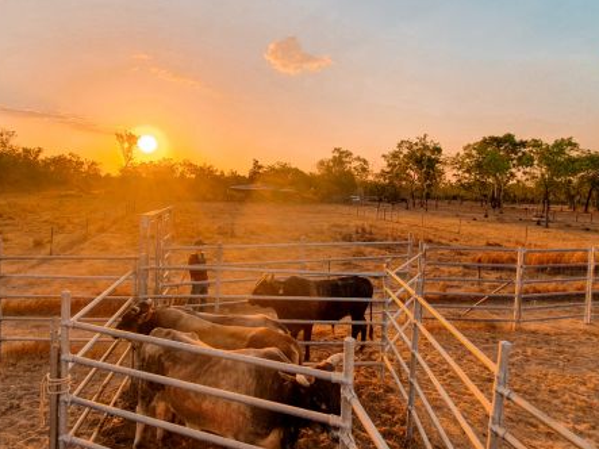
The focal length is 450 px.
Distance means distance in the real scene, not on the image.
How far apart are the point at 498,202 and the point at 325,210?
26833 mm

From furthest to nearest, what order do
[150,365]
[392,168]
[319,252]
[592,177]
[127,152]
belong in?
1. [392,168]
2. [127,152]
3. [592,177]
4. [319,252]
5. [150,365]

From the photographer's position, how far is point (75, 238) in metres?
20.1

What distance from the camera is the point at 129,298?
5017 millimetres

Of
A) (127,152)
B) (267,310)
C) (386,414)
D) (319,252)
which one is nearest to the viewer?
(386,414)

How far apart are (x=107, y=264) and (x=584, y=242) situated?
81.2 ft

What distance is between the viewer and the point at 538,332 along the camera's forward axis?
29.1 feet

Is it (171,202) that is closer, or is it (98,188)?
(171,202)

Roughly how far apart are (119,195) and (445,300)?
4496 centimetres

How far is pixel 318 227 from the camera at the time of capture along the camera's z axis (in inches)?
1112

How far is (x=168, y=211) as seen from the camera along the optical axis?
657 cm

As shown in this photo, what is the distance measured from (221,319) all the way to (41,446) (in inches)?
81.5

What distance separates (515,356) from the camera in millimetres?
7444

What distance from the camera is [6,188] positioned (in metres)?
49.4

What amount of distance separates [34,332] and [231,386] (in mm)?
6305

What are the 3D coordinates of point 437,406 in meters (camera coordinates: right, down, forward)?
(1.64, 2.18, 5.53)

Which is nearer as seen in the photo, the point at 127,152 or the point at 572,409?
the point at 572,409

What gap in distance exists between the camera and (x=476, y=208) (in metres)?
57.8

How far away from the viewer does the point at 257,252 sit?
1807cm

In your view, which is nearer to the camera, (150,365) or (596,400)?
(150,365)

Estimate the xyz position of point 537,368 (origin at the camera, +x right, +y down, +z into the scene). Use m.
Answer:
(3.51, 2.13, 6.91)

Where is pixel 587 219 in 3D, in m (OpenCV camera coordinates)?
(27.57, -0.53, 44.43)

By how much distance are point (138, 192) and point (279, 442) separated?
5166 centimetres
